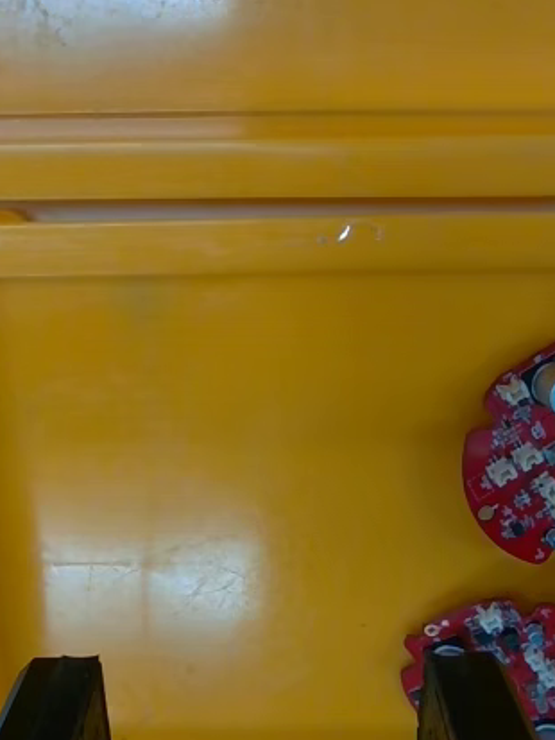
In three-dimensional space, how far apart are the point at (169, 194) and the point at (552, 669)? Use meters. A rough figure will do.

0.25 m

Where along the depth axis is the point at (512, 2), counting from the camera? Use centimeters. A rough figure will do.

22 cm

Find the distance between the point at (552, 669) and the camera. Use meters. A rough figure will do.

0.30 m

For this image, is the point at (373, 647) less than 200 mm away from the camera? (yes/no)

no

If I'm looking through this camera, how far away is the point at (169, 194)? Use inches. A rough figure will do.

7 in

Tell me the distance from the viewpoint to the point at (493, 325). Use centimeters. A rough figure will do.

26 cm

